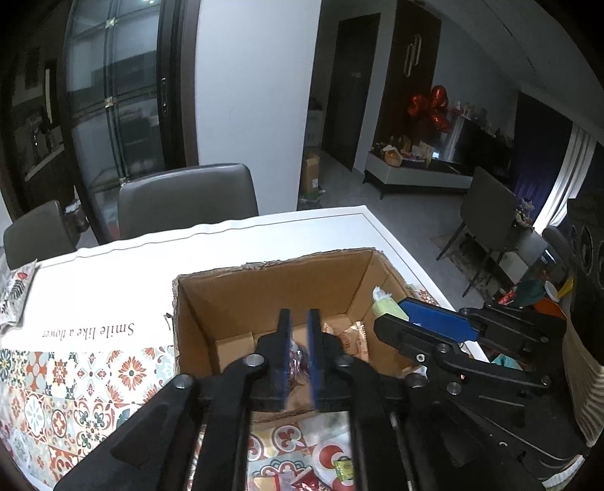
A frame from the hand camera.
Query: what depth is the spot at pixel (300, 161) at
(in m) Roughly is fine. Digits only.
Result: 1.3
Query: what depth is the spot at pixel (415, 102) at
(in m) Roughly is fine. Digits only.
Result: 1.8
Query: what depth is the spot at pixel (408, 168) at
(in m) Roughly is fine. Digits only.
Result: 2.1
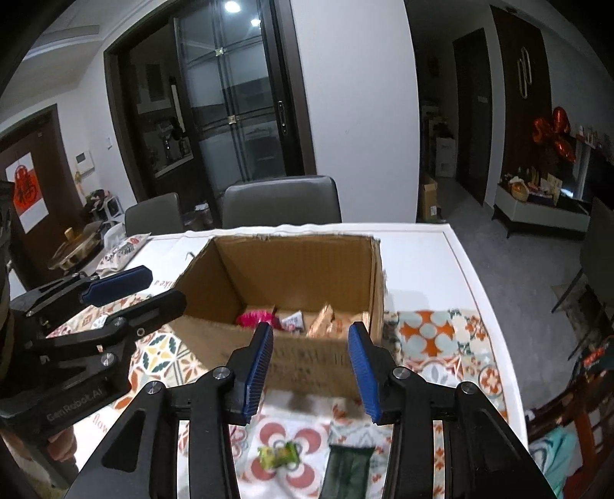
Query: what depth is the green candy located at (278, 457) at
(in m) Roughly is fine. Digits only.
Result: 0.2
Query: what depth is the white table located at (422, 246) at
(in m) Roughly is fine. Digits only.
Result: 0.5
Query: what depth is the spot at pixel (482, 207) at
(in m) Roughly is fine. Digits only.
Result: 2.1
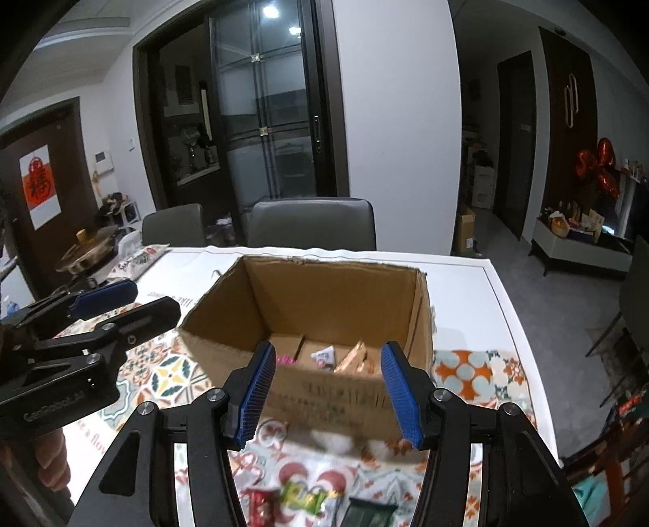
Query: what depth is the shiny orange bag located at (357, 361) at
(in m) Roughly is fine. Digits only.
Result: 0.3
Query: what depth is the spot at pixel (403, 251) at
(in m) Roughly is fine. Digits only.
Result: 1.4
Query: what depth is the spot at pixel (385, 157) at
(in m) Roughly is fine. Digits only.
Result: 1.1
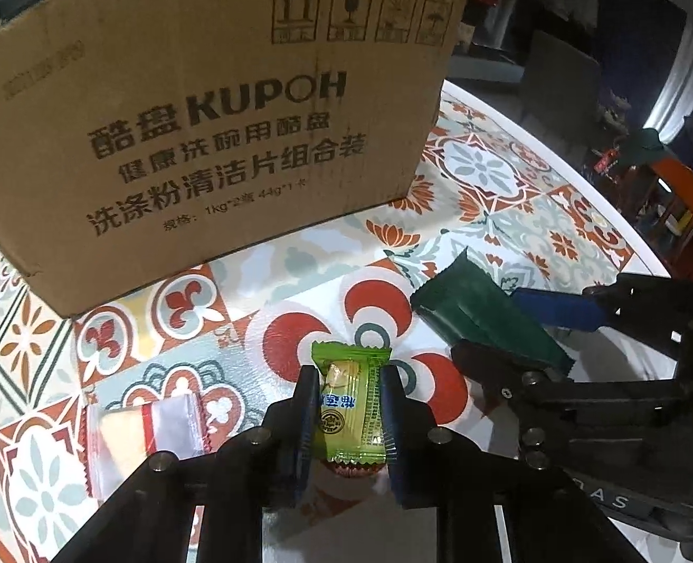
Query: what depth is the pale yellow snack located at (141, 441) at
(in m) Roughly is fine. Digits only.
Result: 0.1
Query: what depth is the tall cardboard box located at (205, 145) at
(in m) Roughly is fine. Digits only.
Result: 0.1
Query: what depth is the light green candy packet located at (351, 409) at
(in m) Roughly is fine. Digits only.
Result: 0.1
